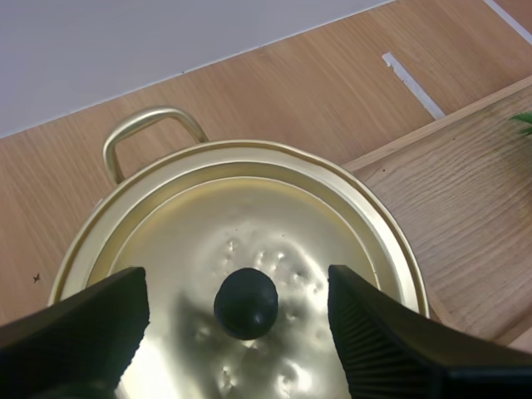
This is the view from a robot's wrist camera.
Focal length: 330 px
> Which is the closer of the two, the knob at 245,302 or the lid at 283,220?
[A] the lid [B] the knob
B
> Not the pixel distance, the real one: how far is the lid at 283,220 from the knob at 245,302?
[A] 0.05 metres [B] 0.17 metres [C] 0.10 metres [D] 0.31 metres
A
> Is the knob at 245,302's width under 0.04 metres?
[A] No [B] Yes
B
